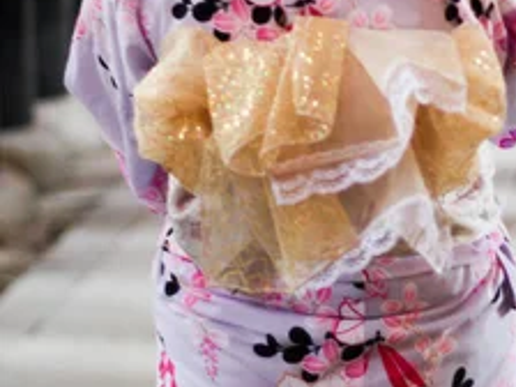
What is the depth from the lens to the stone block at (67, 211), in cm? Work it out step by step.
Edges: (44, 230), (97, 190)
Real span across the view ≈ 23.0 cm
Span in pixels = √((97 - 44)² + (230 - 190)²) = 66 px
Focal length ≈ 3500 px
Distance = focal length · real span / span in pixels = 3500 · 23.0 / 66 = 1219.7 cm
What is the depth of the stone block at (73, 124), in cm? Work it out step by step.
Edges: (40, 103), (103, 144)
Real span across the view ≈ 30.0 cm
Span in pixels = √((103 - 40)² + (144 - 103)²) = 75 px
Distance = focal length · real span / span in pixels = 3500 · 30.0 / 75 = 1400.0 cm
